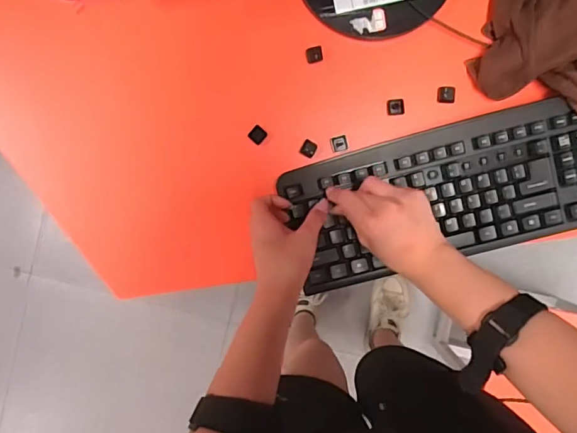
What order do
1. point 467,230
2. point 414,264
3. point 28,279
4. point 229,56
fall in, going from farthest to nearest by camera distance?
point 28,279 > point 229,56 > point 467,230 > point 414,264

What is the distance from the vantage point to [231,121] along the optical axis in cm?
56.3

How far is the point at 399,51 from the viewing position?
49.4 centimetres

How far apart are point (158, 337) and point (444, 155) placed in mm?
1101

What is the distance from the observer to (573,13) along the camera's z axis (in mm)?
419

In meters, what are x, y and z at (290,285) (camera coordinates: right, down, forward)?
(0.002, 0.061, 0.391)

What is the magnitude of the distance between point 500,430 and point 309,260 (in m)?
0.243

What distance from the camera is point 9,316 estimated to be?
138.9 cm

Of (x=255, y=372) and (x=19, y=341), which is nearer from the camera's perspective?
(x=255, y=372)

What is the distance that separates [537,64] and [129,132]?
1.523 ft

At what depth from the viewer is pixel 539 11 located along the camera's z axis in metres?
0.439

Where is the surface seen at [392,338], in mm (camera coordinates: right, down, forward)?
(283, 331, 1200)

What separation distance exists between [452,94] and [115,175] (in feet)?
1.346

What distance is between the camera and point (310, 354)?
747 millimetres

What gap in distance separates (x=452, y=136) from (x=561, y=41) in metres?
0.132

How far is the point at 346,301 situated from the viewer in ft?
4.406

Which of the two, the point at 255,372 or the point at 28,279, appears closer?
the point at 255,372

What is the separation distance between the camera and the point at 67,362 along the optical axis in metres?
1.378

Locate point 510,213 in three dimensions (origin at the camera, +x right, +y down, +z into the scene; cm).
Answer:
(24.1, -0.3, 47.9)

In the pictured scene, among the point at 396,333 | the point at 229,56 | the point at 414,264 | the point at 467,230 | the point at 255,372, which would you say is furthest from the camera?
the point at 396,333

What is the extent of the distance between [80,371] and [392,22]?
53.48 inches

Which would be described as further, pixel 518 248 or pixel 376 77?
pixel 518 248

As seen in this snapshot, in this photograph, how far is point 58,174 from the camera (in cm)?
52.0
